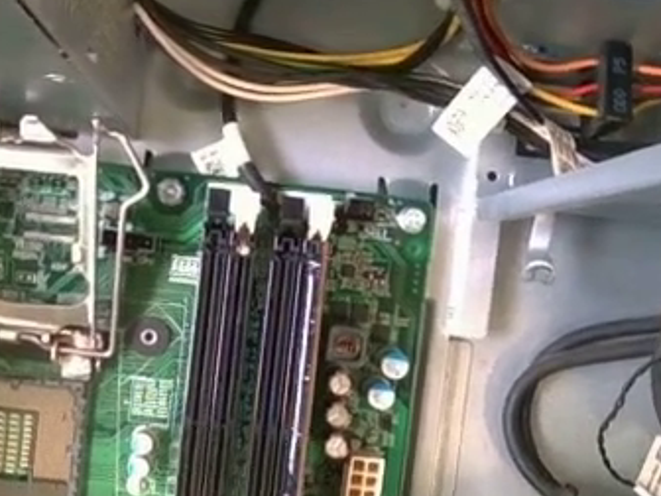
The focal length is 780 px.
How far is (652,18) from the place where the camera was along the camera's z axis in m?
0.205

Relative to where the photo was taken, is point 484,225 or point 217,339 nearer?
point 217,339

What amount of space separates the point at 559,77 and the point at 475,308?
0.070m

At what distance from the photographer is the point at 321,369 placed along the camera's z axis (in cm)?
22.4

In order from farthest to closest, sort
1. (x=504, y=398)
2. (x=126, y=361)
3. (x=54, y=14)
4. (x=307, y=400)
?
(x=504, y=398) > (x=126, y=361) > (x=307, y=400) > (x=54, y=14)

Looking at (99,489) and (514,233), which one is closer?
(99,489)

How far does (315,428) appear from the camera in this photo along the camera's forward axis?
22.3 cm

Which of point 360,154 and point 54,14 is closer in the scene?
point 54,14

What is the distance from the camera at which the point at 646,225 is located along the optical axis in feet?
0.830

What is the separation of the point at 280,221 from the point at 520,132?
2.94 inches

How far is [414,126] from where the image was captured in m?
0.248

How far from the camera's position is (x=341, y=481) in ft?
0.735

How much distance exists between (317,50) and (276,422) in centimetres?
11.3

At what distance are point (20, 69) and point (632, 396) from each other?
0.206m

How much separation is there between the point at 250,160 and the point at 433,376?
0.288ft

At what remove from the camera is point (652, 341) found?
0.240m

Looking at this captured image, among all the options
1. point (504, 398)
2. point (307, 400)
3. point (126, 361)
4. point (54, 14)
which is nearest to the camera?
point (54, 14)

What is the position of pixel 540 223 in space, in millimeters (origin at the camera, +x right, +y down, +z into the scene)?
(60, -7, 233)

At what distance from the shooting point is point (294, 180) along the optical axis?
0.793 ft

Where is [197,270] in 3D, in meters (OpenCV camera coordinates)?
(-0.039, 0.007, 0.228)

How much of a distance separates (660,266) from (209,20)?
0.160 meters

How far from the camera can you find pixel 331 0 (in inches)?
9.64

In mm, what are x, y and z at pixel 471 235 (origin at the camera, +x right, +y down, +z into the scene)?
(42, -3, 242)
